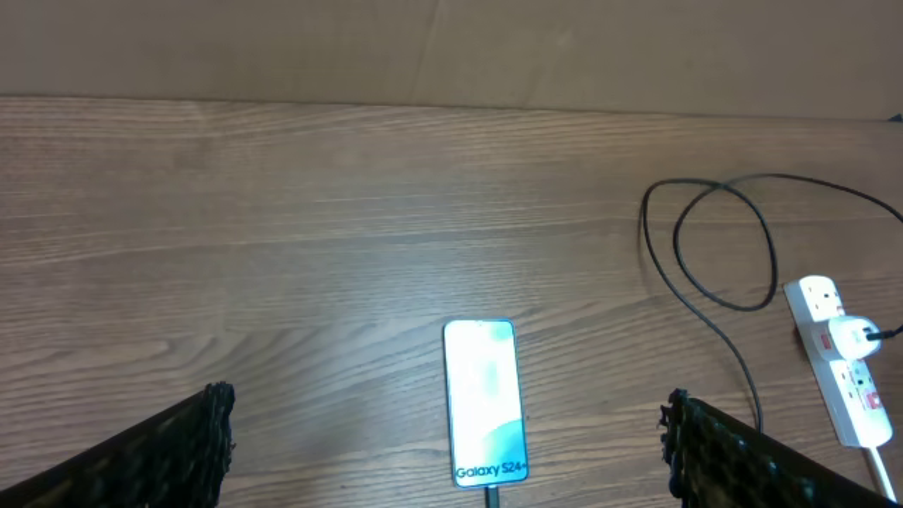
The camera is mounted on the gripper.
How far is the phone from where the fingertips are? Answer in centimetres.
About 38.2 cm straight-line.
